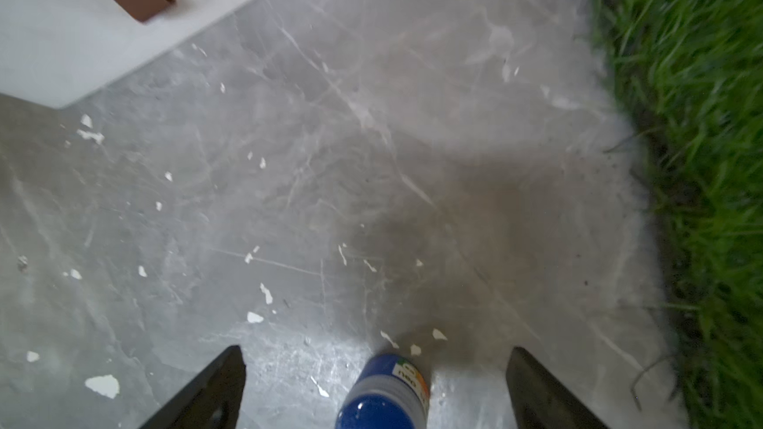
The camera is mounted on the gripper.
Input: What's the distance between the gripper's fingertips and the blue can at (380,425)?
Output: 30 millimetres
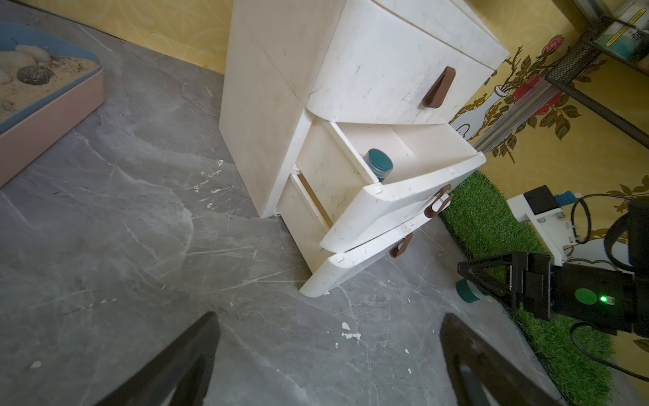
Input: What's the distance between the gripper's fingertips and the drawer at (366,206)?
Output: 84 millimetres
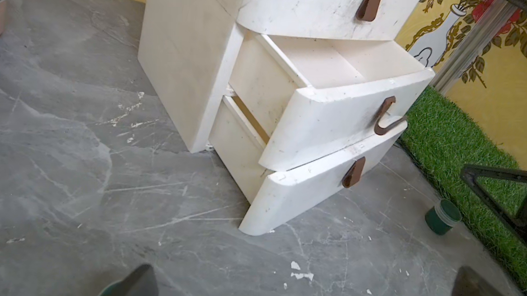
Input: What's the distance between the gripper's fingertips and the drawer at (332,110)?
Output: 154 millimetres
